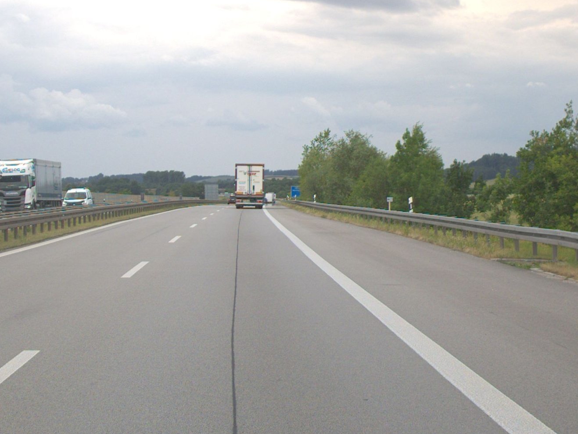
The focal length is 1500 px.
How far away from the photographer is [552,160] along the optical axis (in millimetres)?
44055

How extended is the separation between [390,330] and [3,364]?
5.09 meters

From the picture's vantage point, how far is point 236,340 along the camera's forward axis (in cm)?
1498

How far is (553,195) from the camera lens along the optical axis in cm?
4395

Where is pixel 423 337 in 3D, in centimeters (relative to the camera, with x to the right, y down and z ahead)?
(139, 124, 1567)

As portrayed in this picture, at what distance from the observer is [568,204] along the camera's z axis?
42387 millimetres

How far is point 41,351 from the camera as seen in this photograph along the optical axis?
13745 mm

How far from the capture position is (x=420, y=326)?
16.9 metres

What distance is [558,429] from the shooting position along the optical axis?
970cm

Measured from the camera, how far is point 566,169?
43.3 m

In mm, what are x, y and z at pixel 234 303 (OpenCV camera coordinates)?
(-708, 1116, 19574)

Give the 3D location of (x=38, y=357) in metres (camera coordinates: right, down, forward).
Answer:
(-2.22, 1.24, 13.27)

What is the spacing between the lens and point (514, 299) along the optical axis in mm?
21163
